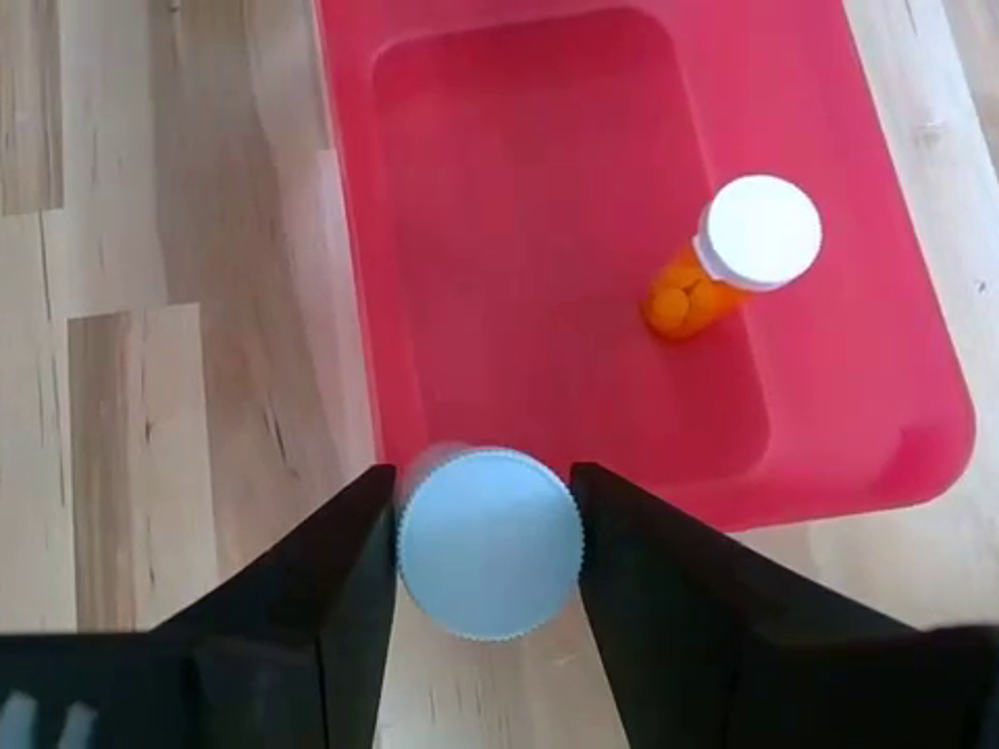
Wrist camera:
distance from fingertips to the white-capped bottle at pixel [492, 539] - 18 mm.
